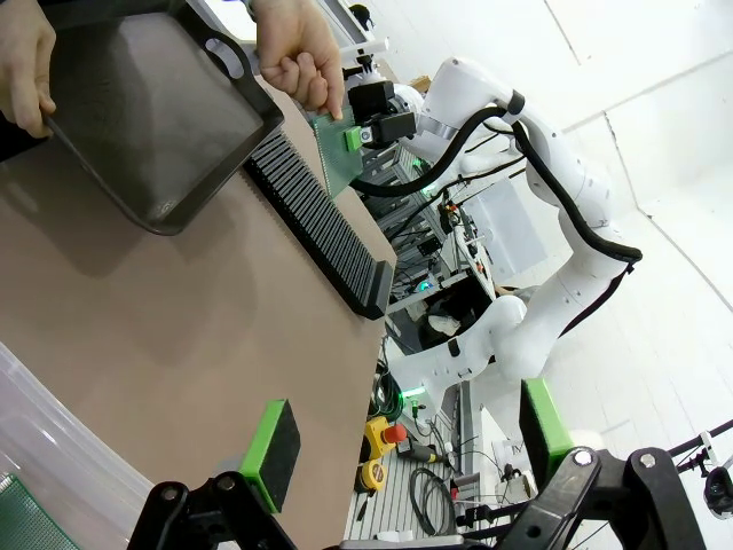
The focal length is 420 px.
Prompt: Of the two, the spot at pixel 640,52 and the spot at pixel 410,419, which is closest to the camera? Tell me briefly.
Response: the spot at pixel 410,419

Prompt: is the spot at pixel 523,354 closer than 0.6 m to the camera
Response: no

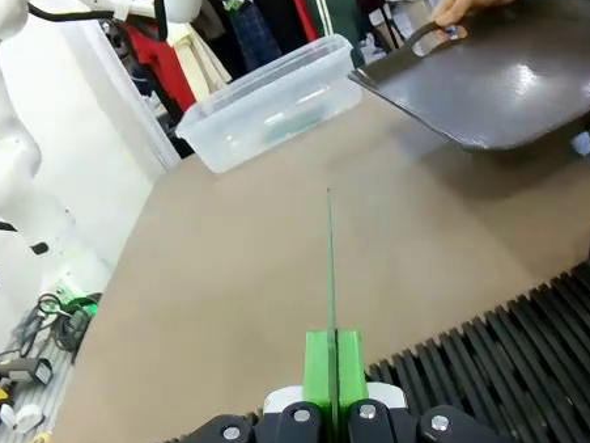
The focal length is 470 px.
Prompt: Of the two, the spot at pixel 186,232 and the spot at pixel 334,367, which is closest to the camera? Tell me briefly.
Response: the spot at pixel 334,367

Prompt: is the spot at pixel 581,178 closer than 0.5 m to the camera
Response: yes

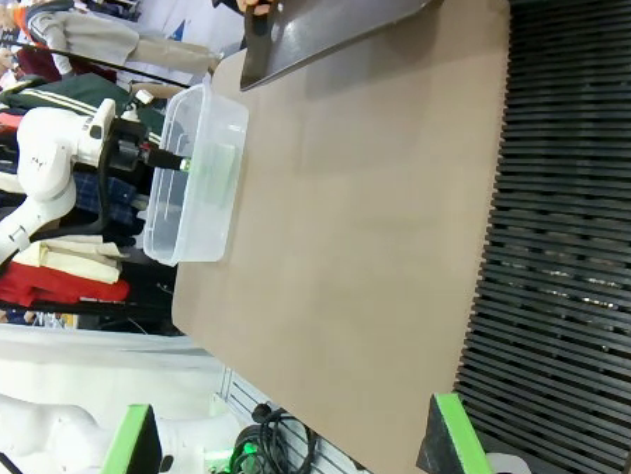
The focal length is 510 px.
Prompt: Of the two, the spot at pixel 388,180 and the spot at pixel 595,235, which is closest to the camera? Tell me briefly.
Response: the spot at pixel 595,235

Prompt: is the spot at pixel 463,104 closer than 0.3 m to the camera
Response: no

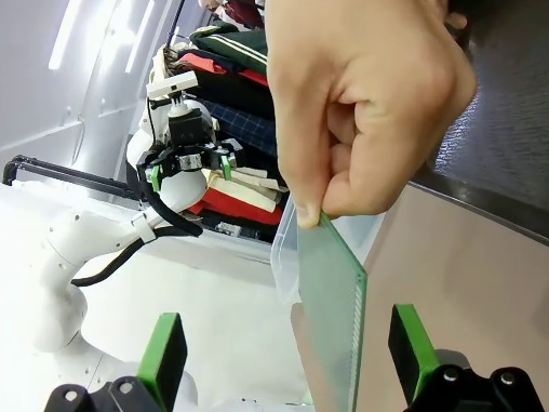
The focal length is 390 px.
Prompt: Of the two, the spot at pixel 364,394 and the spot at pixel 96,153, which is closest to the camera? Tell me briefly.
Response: the spot at pixel 364,394

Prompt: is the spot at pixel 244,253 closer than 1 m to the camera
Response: no

